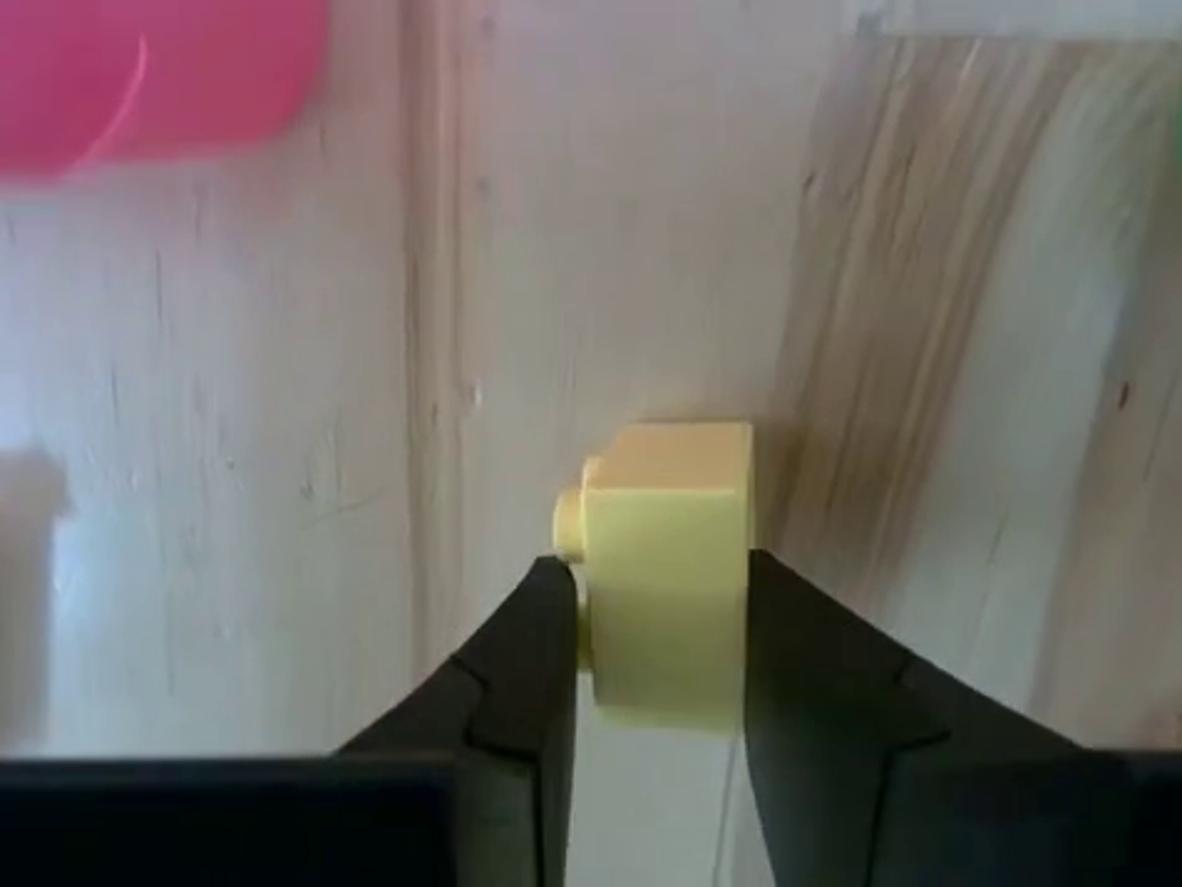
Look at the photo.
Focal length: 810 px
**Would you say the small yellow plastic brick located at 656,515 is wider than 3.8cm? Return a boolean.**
false

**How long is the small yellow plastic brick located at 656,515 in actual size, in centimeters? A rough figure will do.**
I make the small yellow plastic brick located at 656,515 about 4cm.

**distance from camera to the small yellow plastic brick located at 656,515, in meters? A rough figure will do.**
It's 0.09m away.

